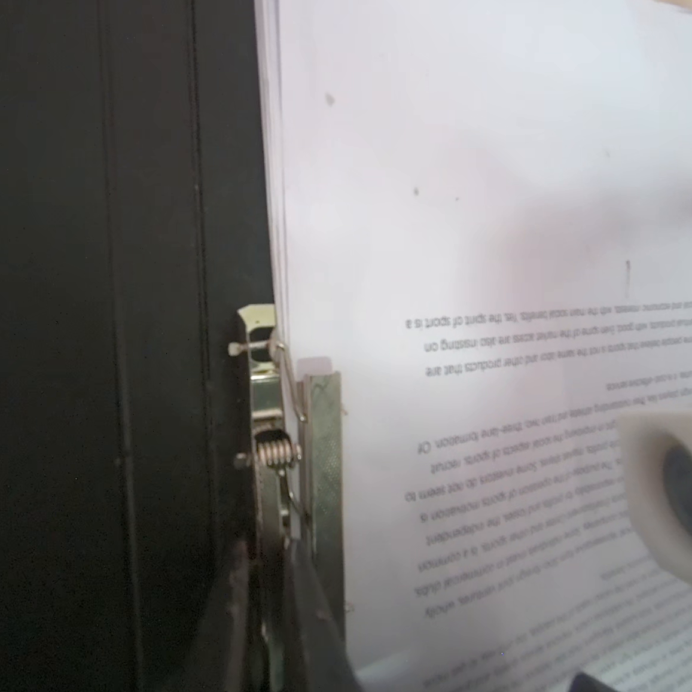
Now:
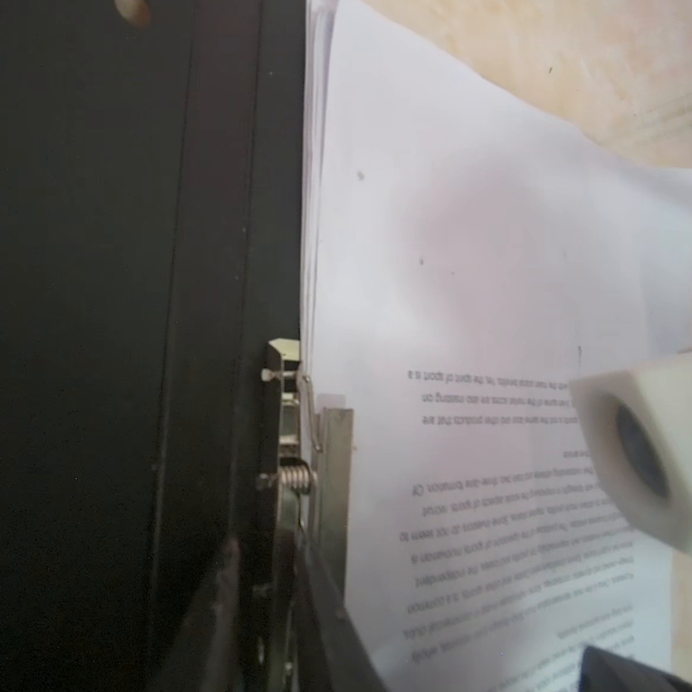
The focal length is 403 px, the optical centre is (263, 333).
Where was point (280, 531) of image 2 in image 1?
moved
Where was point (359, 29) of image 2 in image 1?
out of view
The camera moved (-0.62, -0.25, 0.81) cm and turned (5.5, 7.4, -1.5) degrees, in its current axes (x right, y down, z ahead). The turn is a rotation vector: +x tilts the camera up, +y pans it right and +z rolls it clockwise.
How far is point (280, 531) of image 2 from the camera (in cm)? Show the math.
Match in image 1: it moved, so can't triangulate
Depth: about 8.7 cm
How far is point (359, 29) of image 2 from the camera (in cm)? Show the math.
Match in image 1: out of view, so can't triangulate
Depth: about 11.6 cm
